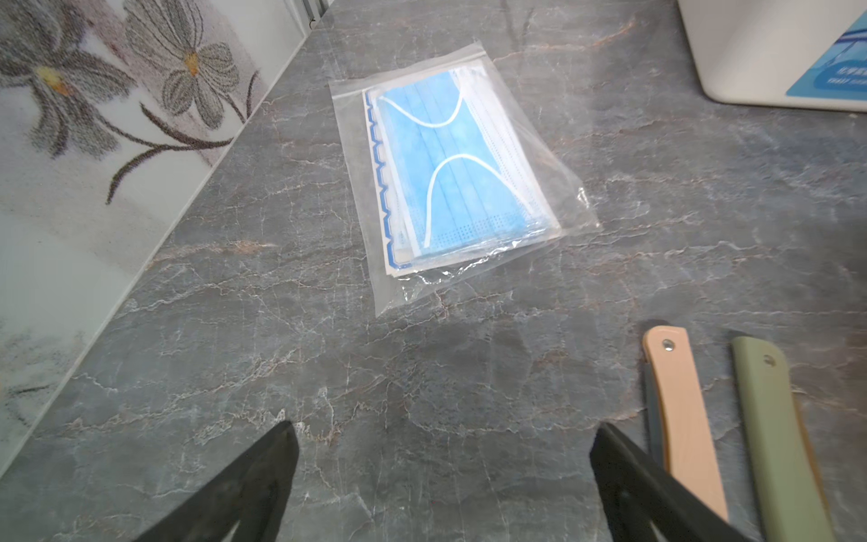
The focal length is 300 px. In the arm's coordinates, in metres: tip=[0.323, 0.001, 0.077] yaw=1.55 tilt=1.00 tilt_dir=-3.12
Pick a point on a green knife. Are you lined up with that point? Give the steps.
Green knife: pixel (793, 503)
Where the gripper would land if lowered vertically: (447, 446)
Offset right in the picture ≈ 0.152 m
Offset up in the picture ≈ -0.021 m
Picture right, in the arm's axes = (cos(yaw), sin(yaw)) = (cos(1.55), sin(1.55)) = (0.021, 1.000)
Picture up, in the arm's axes = (-sin(yaw), cos(yaw)) = (-1.000, 0.021)
Move = offset right × picture right + offset up × picture up = 0.152 × (0.021, 1.000) + (-0.021) × (-1.000, 0.021) = (0.024, 0.152) m
Goal = tip + move = (0.323, 0.001) + (0.024, 0.152) = (0.347, 0.153) m
Length of the move = √(0.024² + 0.152²) = 0.154 m
Lined up (within 0.02 m)? 0.154 ≥ 0.02, so no
